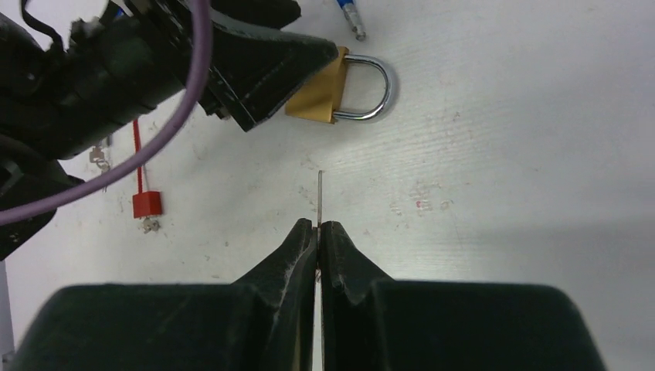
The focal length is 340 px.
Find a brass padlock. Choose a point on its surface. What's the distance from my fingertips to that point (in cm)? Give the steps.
Where the fingertips would meet: at (318, 226), depth ≈ 14.9 cm
Brass padlock: at (314, 102), depth ≈ 30.2 cm
Forward = object depth - fingertip depth = 30.2 - 14.9 = 15.3 cm
Right of the fingertips ≈ -0.6 cm
Down from the fingertips ≈ -9.2 cm
Straight-line distance = √(forward² + right² + down²) = √(15.3² + (-0.6)² + (-9.2)²) = 17.9 cm
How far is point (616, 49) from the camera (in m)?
0.212
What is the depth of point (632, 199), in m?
0.211
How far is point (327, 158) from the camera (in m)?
0.315
